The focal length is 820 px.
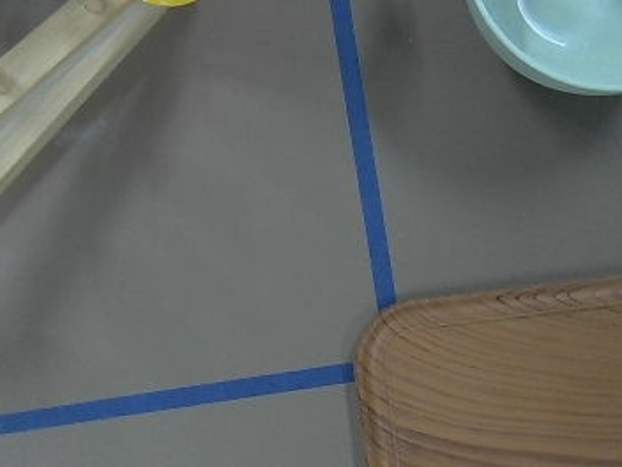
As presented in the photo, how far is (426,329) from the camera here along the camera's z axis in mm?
407

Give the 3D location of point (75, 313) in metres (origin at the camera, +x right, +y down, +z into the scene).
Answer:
(-0.121, 0.041, 0.413)

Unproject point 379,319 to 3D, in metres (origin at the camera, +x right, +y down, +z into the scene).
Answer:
(0.034, 0.043, 0.412)

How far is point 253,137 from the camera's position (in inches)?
16.89

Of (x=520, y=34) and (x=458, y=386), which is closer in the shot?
(x=458, y=386)

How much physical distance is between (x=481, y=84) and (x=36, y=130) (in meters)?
0.227

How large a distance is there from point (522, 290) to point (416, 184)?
7.5cm

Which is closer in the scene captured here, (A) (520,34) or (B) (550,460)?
(B) (550,460)

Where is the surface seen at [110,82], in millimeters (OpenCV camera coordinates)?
(-104, -78, 428)

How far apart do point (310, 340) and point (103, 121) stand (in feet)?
0.511

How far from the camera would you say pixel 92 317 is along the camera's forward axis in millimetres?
413

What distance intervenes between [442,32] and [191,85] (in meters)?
0.132

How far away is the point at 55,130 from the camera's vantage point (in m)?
0.418

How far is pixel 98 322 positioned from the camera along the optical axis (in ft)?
1.354

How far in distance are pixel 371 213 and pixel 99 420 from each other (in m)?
0.175

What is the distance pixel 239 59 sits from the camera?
43.4 cm

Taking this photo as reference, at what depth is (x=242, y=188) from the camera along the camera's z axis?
1.395 ft

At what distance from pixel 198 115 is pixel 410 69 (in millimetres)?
112

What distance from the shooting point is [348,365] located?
41.5 cm

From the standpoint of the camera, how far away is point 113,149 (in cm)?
42.5
